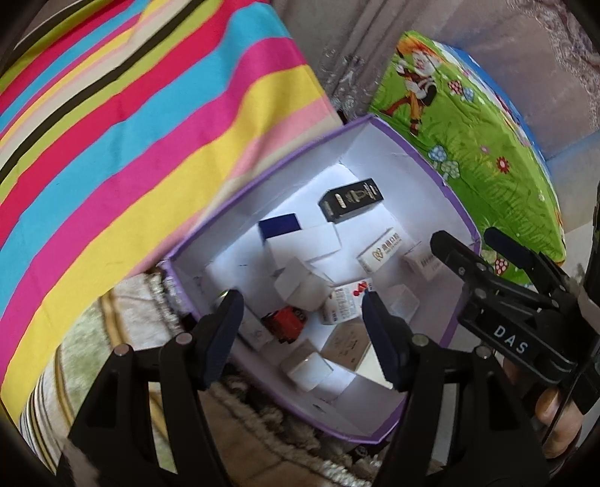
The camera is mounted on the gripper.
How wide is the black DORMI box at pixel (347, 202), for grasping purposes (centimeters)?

Just about 4.2 cm.

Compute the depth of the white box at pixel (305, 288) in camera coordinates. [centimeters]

Close to 21.9 cm.

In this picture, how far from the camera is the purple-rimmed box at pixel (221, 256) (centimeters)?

26.3 cm or so.

